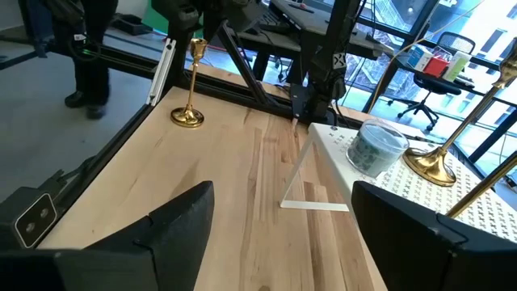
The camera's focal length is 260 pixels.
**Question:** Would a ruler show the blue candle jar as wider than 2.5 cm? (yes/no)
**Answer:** Yes.

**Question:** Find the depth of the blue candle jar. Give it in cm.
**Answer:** 26.4

